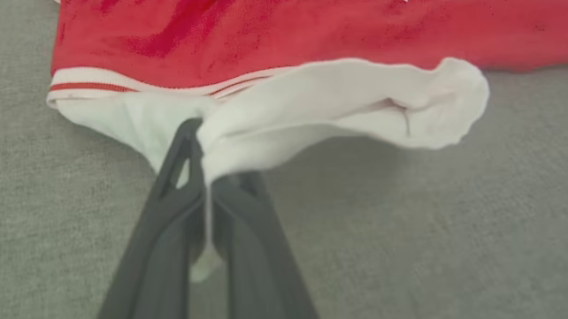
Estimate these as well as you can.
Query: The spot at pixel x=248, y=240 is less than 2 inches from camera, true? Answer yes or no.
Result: no
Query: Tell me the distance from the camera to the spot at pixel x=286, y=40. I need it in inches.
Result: ~8.5 inches
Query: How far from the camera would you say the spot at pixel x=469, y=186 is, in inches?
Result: ~7.6 inches
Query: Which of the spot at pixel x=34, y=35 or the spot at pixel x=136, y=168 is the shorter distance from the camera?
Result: the spot at pixel x=136, y=168
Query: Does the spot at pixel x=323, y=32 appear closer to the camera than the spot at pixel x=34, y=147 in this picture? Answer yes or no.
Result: no
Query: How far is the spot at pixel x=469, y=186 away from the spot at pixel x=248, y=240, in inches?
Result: ~5.7 inches
